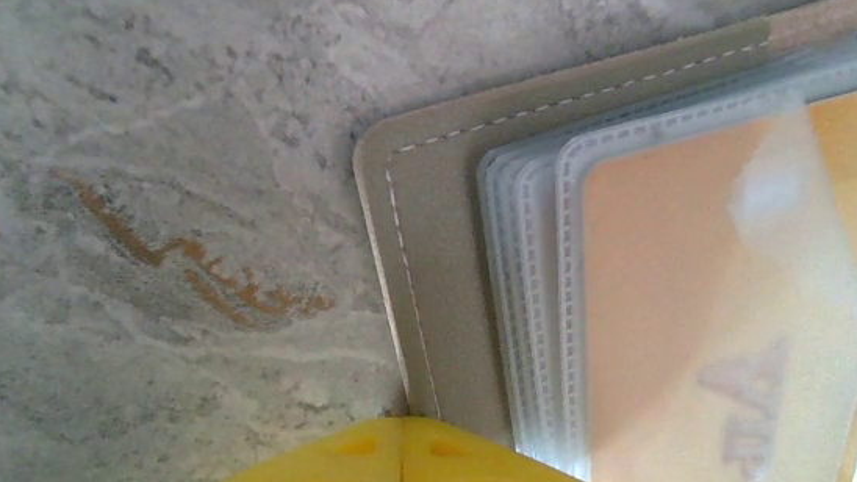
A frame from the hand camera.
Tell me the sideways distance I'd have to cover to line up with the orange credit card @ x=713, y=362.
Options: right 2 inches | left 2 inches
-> right 2 inches
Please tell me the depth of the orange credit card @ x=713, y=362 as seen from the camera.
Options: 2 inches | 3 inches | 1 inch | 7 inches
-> 3 inches
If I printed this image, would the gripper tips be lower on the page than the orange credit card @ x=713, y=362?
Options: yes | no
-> yes
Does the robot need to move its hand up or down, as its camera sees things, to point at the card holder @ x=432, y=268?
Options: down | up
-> up
